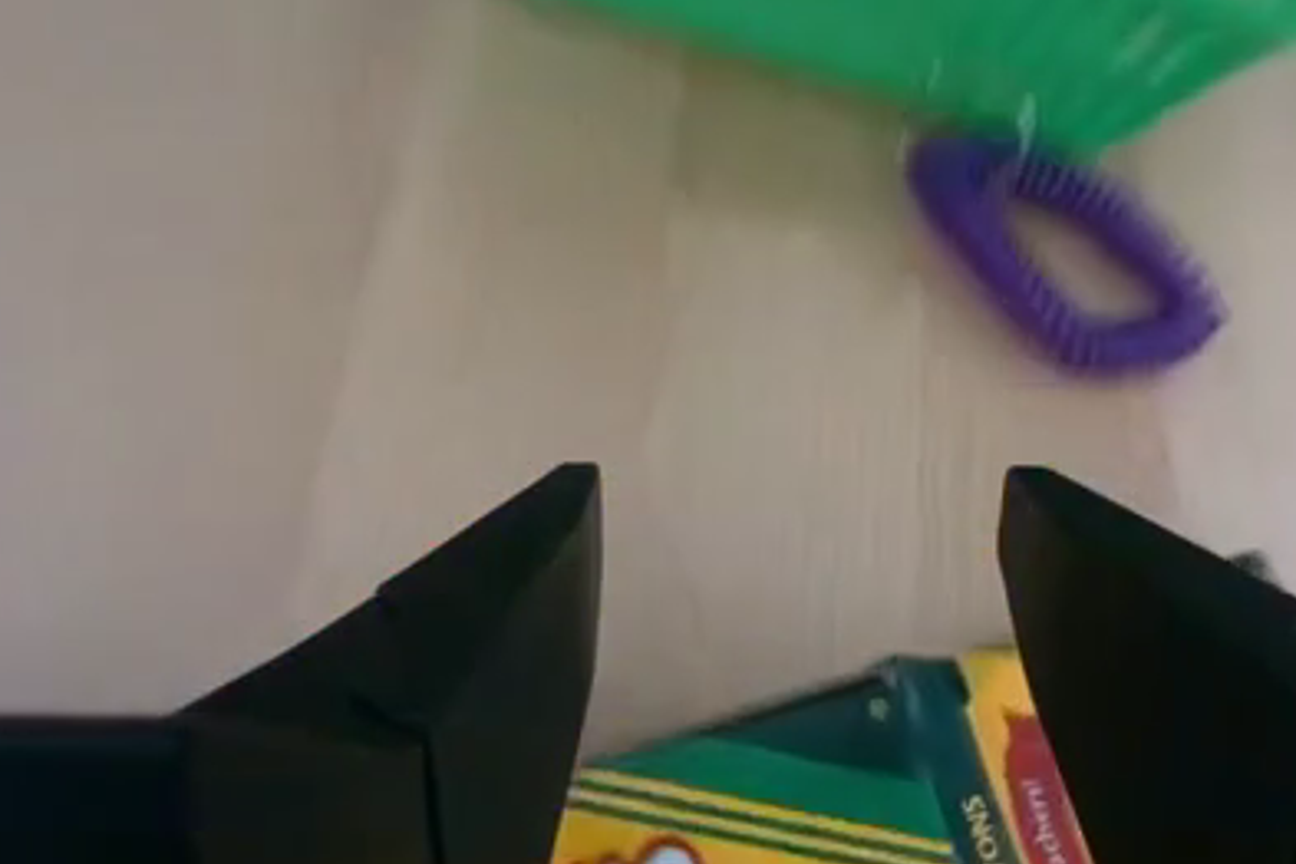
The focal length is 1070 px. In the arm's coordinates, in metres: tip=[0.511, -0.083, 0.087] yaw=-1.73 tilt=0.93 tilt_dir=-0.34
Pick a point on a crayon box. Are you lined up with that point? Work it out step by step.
Crayon box: pixel (859, 812)
Spot straight below the gripper: (668, 669)
Gap right in the image ≈ 0.024 m
Gap up in the image ≈ -0.022 m
Image right, in the arm's axes = (cos(yaw), sin(yaw)) = (cos(-1.73), sin(-1.73)) = (-0.159, -0.987)
Image up, in the arm's axes = (-sin(yaw), cos(yaw)) = (0.987, -0.159)
Move = gap right * image right + gap up * image up = 0.024 * (-0.159, -0.987) + (-0.022) * (0.987, -0.159) = (-0.026, -0.020) m
New position = tip + move = (0.511, -0.083) + (-0.026, -0.020) = (0.485, -0.103) m
Length of the move = sqrt((-0.026)^2 + (-0.020)^2) = 0.033 m
Lined up (within 0.02 m)? 0.033 >= 0.02, so no
